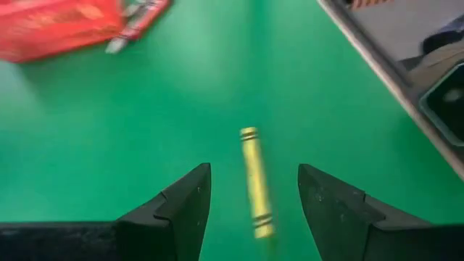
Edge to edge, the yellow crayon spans 13 millimetres.
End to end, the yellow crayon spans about 77 millimetres.
